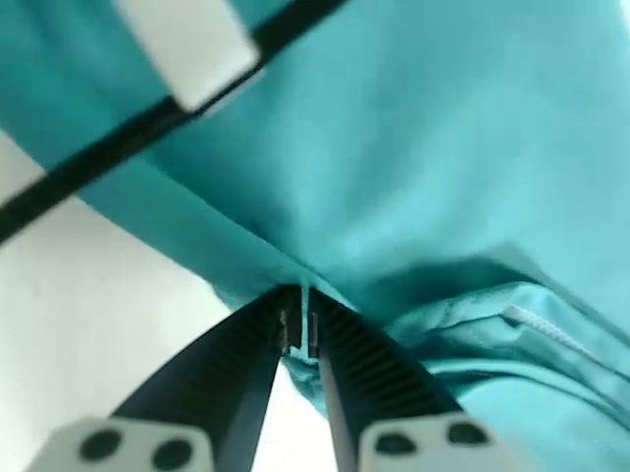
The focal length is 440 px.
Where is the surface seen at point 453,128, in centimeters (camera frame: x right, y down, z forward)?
(3.6, -3.0, 12.5)

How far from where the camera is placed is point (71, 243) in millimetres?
140

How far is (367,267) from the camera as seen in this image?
0.141 m

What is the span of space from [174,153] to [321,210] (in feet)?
0.149

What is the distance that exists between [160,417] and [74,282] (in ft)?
0.277

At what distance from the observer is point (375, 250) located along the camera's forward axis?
138mm

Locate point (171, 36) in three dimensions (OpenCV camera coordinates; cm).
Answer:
(-3.9, -5.1, 11.3)

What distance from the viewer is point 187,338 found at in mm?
156

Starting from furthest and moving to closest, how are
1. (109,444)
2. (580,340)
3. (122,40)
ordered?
(580,340), (122,40), (109,444)

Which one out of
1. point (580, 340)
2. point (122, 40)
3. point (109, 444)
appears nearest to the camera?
point (109, 444)

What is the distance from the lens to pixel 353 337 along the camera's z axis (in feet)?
0.355

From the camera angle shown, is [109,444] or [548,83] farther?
[548,83]

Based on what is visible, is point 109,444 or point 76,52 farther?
point 76,52

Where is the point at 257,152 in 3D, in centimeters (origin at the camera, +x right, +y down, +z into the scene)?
(-1.9, -2.4, 12.7)

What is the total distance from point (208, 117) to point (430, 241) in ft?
0.247

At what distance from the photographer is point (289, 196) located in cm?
13.1

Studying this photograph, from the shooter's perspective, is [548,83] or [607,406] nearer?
[548,83]

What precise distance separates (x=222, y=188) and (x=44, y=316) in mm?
79

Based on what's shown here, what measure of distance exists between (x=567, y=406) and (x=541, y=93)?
11.1 centimetres

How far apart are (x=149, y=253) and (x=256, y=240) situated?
0.036 m

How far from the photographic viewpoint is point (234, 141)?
12.6 centimetres

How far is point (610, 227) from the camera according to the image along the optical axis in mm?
136

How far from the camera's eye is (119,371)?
0.528 feet
